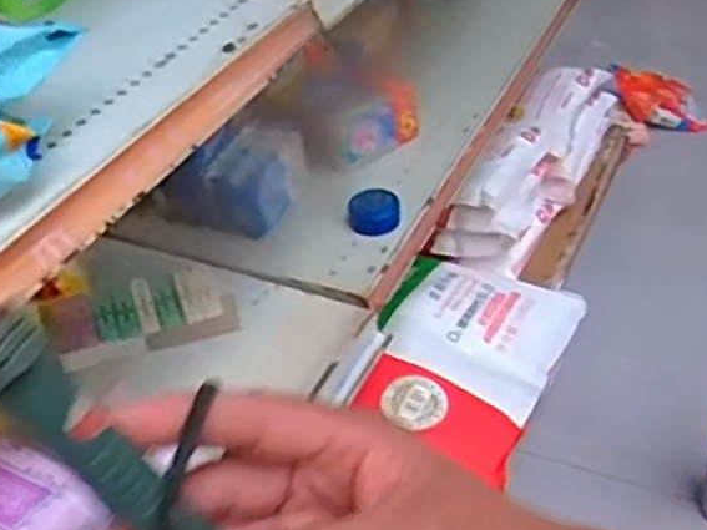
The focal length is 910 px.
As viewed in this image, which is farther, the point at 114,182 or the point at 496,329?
the point at 496,329

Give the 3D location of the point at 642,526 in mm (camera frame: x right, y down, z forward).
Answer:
(376, 341, 1164)

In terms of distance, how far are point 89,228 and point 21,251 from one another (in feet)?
0.117

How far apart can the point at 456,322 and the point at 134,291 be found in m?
0.459

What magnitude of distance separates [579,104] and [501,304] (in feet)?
1.532

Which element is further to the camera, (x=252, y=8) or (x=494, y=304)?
(x=494, y=304)

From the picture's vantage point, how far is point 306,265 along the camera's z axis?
0.898 m

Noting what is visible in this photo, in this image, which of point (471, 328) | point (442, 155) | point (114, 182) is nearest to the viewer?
point (114, 182)

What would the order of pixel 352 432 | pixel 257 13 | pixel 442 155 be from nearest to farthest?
pixel 352 432 < pixel 257 13 < pixel 442 155

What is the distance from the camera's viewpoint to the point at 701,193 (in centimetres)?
170.7

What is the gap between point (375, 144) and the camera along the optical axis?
1.010m

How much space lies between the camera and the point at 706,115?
1802 mm

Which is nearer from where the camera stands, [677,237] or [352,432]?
[352,432]

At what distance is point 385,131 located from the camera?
100.5 cm

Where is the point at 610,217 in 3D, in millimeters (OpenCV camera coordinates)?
(468, -86, 1630)

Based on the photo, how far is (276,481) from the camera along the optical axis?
0.294 metres

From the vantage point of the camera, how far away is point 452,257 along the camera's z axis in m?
1.266

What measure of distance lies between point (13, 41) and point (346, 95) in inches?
22.24

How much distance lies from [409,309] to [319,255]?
0.278m

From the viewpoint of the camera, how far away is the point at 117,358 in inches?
32.20

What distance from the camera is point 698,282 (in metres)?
1.607

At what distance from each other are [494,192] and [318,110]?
1.225 ft

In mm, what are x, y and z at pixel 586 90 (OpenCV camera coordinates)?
(391, -293, 1501)
